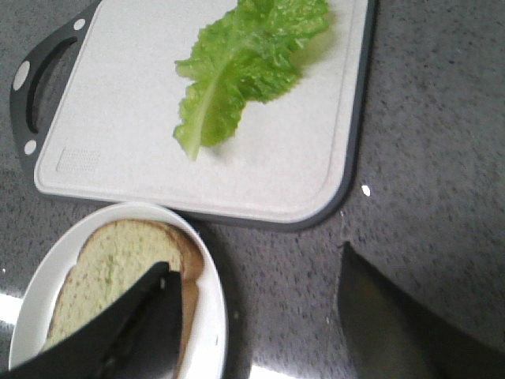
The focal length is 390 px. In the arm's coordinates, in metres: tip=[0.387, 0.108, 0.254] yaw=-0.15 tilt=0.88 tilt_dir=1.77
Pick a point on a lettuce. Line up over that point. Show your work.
Lettuce: at (241, 67)
Spot straight below the gripper: (350, 327)
Error right in the image ~ -0.055 m
Error up in the image ~ 0.193 m
Image right, in the arm's axes = (cos(yaw), sin(yaw)) = (cos(-0.15), sin(-0.15)) = (0.989, -0.149)
Image up, in the arm's axes = (-sin(yaw), cos(yaw)) = (0.149, 0.989)
Move = error right * image right + error up * image up = -0.055 * (0.989, -0.149) + 0.193 * (0.149, 0.989) = (-0.026, 0.199) m
Target = tip + move = (0.387, 0.108) + (-0.026, 0.199) = (0.361, 0.307) m
Distance to move = sqrt((-0.026)**2 + 0.199**2) = 0.201 m
Lined up to begin with (within 0.02 m)? 0.201 >= 0.02, so no
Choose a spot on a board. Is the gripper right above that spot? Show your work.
Board: at (268, 174)
Spot straight below the gripper: (350, 327)
Error right in the image ~ -0.043 m
Error up in the image ~ 0.104 m
Image right, in the arm's axes = (cos(yaw), sin(yaw)) = (cos(-0.15), sin(-0.15)) = (0.989, -0.149)
Image up, in the arm's axes = (-sin(yaw), cos(yaw)) = (0.149, 0.989)
Move = error right * image right + error up * image up = -0.043 * (0.989, -0.149) + 0.104 * (0.149, 0.989) = (-0.027, 0.109) m
Target = tip + move = (0.387, 0.108) + (-0.027, 0.109) = (0.360, 0.217) m
Distance to move = sqrt((-0.027)**2 + 0.109**2) = 0.112 m
Lined up (within 0.02 m)? 0.112 >= 0.02, so no
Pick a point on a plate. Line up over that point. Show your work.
Plate: at (209, 316)
Spot straight below the gripper: (350, 327)
Error right in the image ~ -0.089 m
Error up in the image ~ 0.010 m
Image right, in the arm's axes = (cos(yaw), sin(yaw)) = (cos(-0.15), sin(-0.15)) = (0.989, -0.149)
Image up, in the arm's axes = (-sin(yaw), cos(yaw)) = (0.149, 0.989)
Move = error right * image right + error up * image up = -0.089 * (0.989, -0.149) + 0.010 * (0.149, 0.989) = (-0.087, 0.023) m
Target = tip + move = (0.387, 0.108) + (-0.087, 0.023) = (0.300, 0.131) m
Distance to move = sqrt((-0.087)**2 + 0.023**2) = 0.090 m
Lined up to begin with (within 0.02 m)? 0.090 >= 0.02, so no
